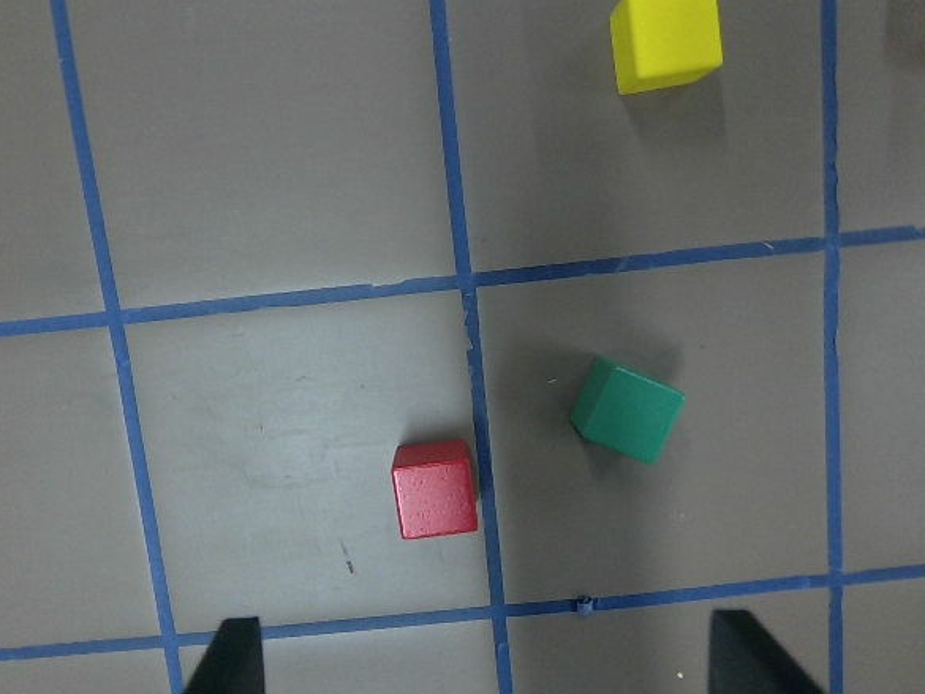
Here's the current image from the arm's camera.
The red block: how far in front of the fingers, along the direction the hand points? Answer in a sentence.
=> The approach depth from the fingertips to the red block is about 0.294 metres.
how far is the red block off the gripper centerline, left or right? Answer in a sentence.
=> The arm's lateral step to align the jaws with the red block is 0.008 metres to the left.
